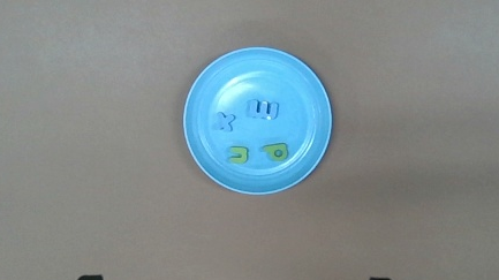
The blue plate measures one hundred ninety-nine millimetres across.
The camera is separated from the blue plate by six hundred eighteen millimetres.
